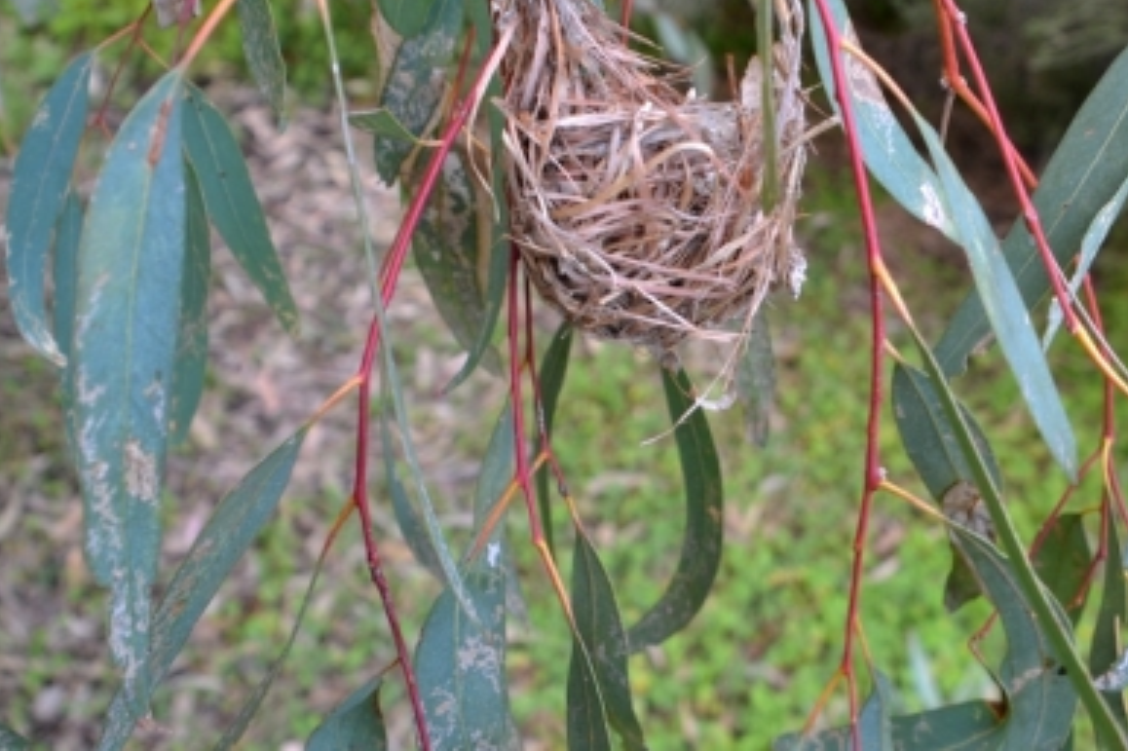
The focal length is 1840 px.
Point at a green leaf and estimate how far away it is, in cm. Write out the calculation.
Location: (130, 360)
Edges: (130, 699), (170, 74)
Size in pixels = sqrt((170 - 130)**2 + (699 - 74)**2) = 626 px
True size ~ 14.8 cm
Distance = focal length * true size / size in pixels = 1840 * 14.8 / 626 = 43.5 cm
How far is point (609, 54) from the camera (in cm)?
54.5
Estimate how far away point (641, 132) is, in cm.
54.3
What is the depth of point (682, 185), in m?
0.55
